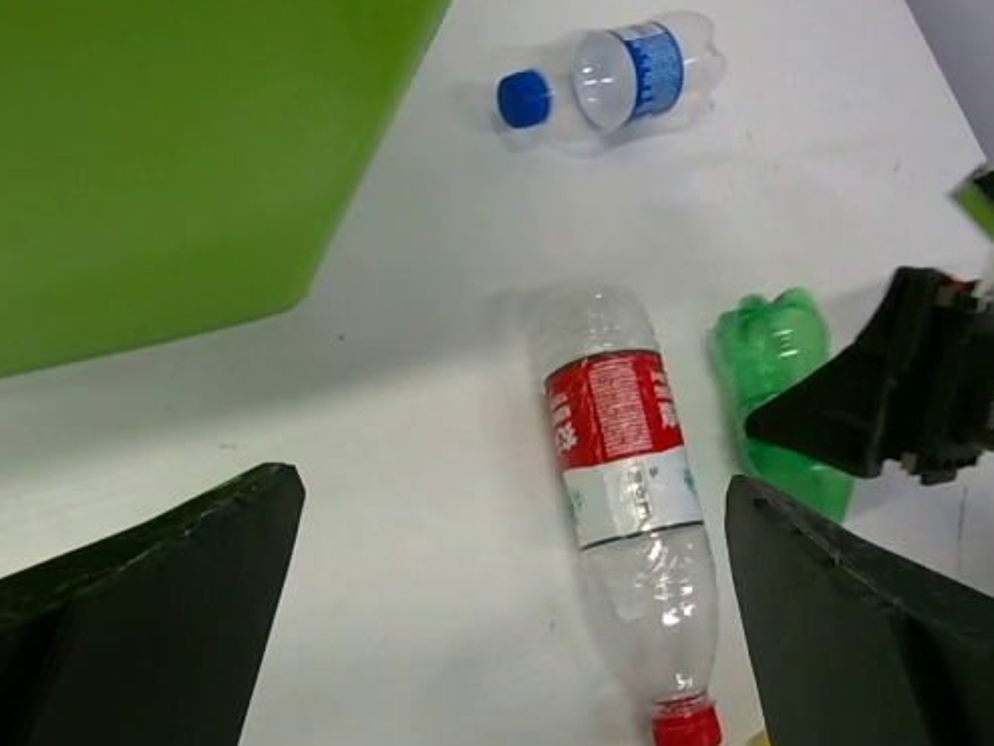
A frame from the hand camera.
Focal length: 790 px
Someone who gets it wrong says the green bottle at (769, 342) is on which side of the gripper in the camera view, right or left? left
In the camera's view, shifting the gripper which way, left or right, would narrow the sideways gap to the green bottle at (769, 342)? right
